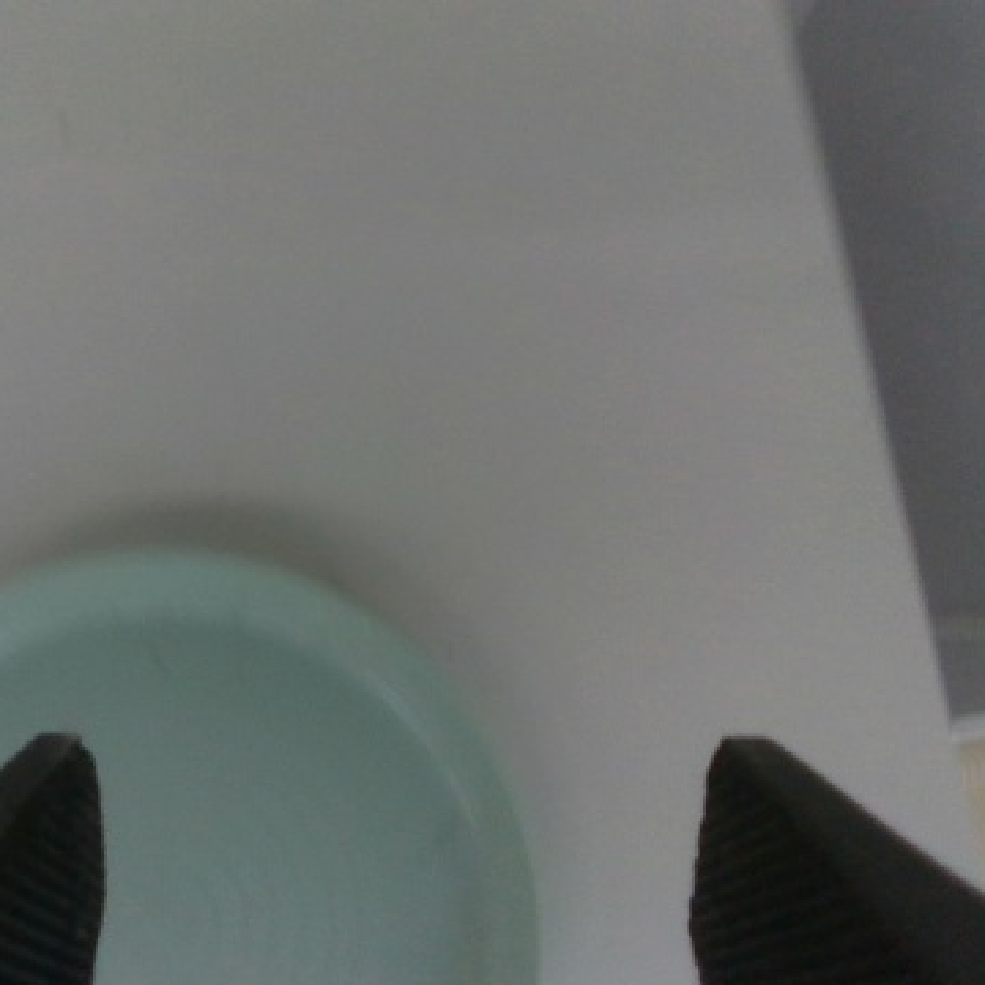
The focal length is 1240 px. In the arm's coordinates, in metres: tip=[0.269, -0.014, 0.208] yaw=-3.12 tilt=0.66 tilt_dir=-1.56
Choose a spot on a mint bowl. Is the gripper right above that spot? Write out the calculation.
Mint bowl: at (173, 794)
Spot straight below the gripper: (356, 861)
Offset right in the picture ≈ -0.045 m
Offset up in the picture ≈ 0.015 m
Picture right, in the arm's axes = (cos(yaw), sin(yaw)) = (cos(-3.12), sin(-3.12)) = (-1.000, -0.022)
Picture up, in the arm's axes = (-sin(yaw), cos(yaw)) = (0.022, -1.000)
Move = offset right · picture right + offset up · picture up = -0.045 · (-1.000, -0.022) + 0.015 · (0.022, -1.000) = (0.045, -0.014) m
New position = tip + move = (0.269, -0.014) + (0.045, -0.014) = (0.314, -0.028) m
Length of the move = √(0.045² + (-0.014)²) = 0.047 m
Lined up (within 0.02 m)? 0.047 ≥ 0.02, so no
